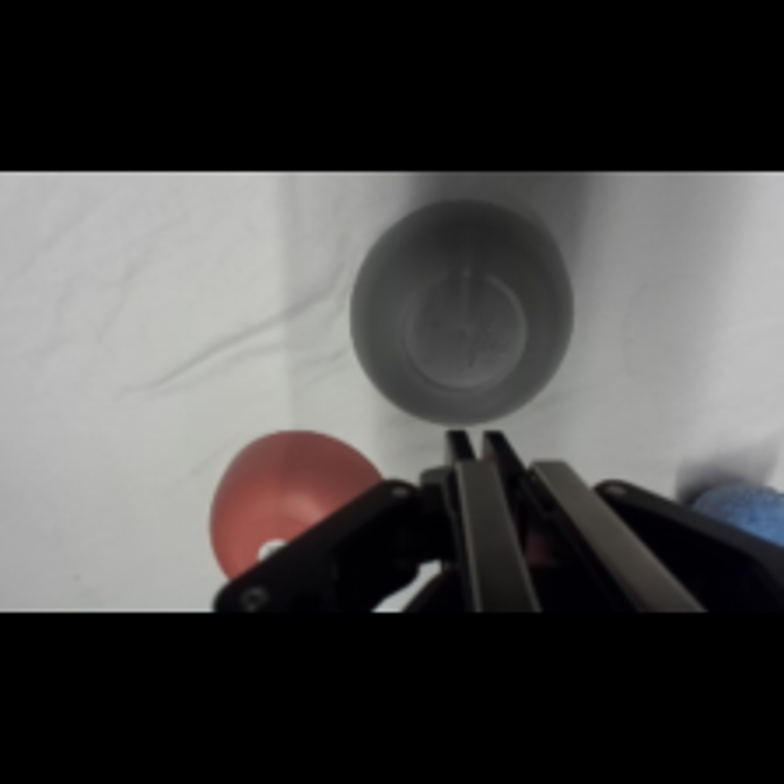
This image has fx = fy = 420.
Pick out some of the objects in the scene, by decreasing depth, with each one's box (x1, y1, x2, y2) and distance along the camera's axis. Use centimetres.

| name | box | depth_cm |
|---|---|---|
| red bowl | [210, 430, 382, 578] | 35.3 |
| blue object | [693, 483, 784, 546] | 31.7 |
| gray bowl | [350, 203, 574, 427] | 28.3 |

